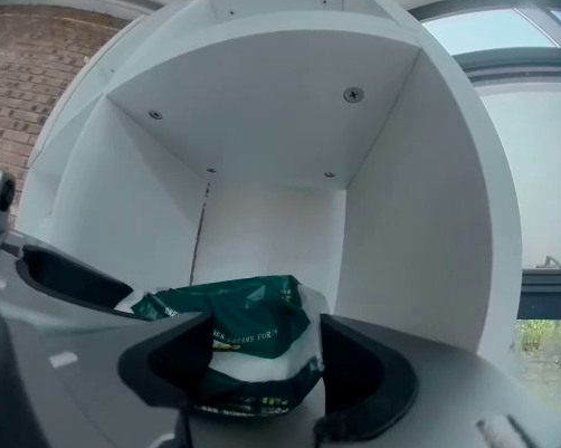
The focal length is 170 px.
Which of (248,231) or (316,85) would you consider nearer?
(316,85)

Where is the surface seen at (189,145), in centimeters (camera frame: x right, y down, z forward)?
(-11.3, -10.1, 18.4)

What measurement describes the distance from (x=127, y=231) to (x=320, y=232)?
0.852 feet

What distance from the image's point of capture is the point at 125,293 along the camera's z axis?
0.097 m

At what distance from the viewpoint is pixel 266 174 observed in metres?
0.251

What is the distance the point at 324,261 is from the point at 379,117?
0.200m

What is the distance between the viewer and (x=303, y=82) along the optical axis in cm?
10.0

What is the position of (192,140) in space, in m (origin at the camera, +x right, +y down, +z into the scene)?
(-0.102, -0.101, 0.173)

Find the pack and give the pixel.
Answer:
(252, 337)

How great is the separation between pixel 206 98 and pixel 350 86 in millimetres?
114

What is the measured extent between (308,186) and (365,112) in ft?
0.517

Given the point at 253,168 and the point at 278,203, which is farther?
the point at 278,203

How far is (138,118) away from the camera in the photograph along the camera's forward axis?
0.418 ft

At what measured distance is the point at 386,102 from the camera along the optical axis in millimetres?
102

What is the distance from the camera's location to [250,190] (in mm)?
291

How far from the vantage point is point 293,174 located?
24.2cm

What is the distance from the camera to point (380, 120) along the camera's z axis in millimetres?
120

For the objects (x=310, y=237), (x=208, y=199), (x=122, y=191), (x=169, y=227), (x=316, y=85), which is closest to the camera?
(x=316, y=85)
